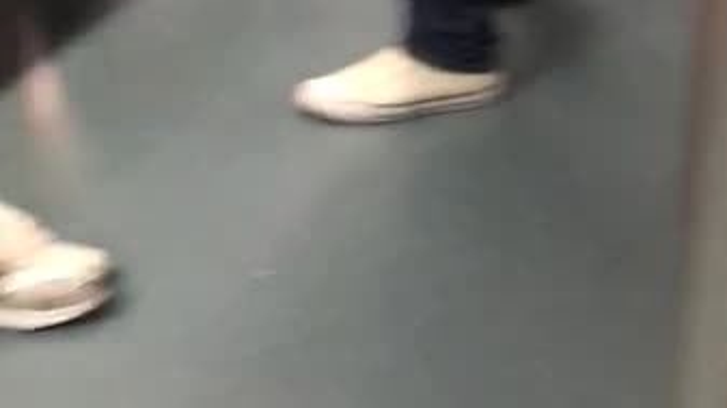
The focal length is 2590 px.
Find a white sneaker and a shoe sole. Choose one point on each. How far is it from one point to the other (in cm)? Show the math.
White sneaker: at (393, 89), depth ≈ 345.3 cm
Shoe sole: at (404, 109), depth ≈ 346.0 cm
Difference across the image ≈ 2.9 cm
Depth difference = 346.0 - 345.3 = 0.7 cm
Straight-line distance = √(difference across the image² + depth difference²) = √(2.9² + 0.7²) = 3.0 cm
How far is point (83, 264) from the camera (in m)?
3.05
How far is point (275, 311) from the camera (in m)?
3.07
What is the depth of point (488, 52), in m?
3.50
